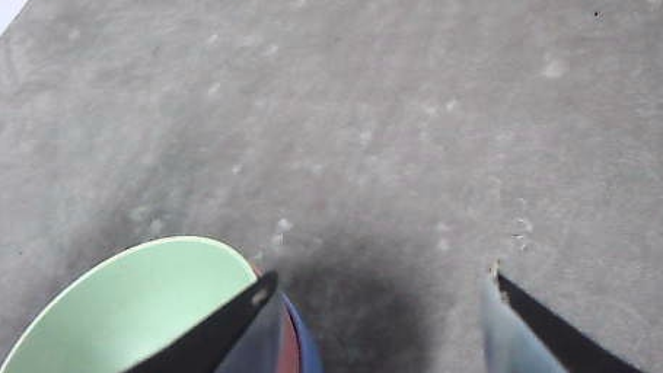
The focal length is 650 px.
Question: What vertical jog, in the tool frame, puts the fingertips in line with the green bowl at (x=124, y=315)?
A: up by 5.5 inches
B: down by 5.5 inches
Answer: B

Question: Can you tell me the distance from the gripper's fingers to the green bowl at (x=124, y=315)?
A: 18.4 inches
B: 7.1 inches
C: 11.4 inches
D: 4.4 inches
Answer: C

